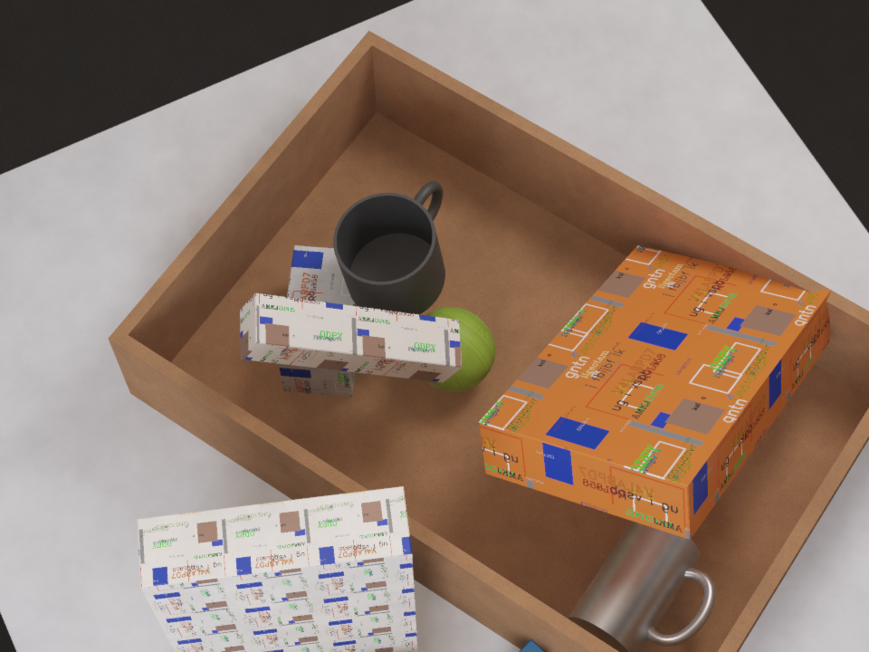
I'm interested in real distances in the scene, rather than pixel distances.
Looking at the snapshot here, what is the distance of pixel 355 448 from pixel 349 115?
0.339m

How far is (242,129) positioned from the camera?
1.752 metres

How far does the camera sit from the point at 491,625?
59.24 inches

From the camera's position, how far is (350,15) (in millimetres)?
2787

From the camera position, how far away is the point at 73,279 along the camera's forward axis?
5.499ft

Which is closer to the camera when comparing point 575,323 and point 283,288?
point 575,323

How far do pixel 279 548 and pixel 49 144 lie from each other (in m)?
1.582

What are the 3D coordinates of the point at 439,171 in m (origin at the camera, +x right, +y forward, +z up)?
(0.005, 1.724, 0.155)

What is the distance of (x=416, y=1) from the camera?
1821 millimetres

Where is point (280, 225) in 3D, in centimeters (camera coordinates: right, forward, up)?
(-15.2, 168.9, 10.0)

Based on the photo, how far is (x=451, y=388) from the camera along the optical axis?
1579mm

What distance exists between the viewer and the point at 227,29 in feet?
9.111

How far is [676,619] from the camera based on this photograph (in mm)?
1517

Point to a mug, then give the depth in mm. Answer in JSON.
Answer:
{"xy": [392, 251], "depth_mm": 1592}

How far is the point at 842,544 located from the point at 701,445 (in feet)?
0.836

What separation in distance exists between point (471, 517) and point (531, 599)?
0.169 m

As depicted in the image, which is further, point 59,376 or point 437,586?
point 59,376
